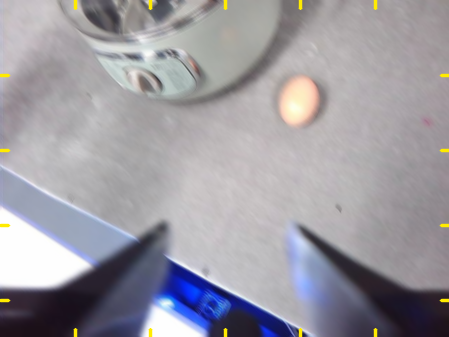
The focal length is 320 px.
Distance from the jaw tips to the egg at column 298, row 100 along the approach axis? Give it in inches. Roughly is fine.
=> 9
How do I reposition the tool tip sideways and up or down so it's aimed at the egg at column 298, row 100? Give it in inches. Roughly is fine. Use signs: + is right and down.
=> (3, -1)
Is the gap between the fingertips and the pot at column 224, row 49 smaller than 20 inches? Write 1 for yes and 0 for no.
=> 1
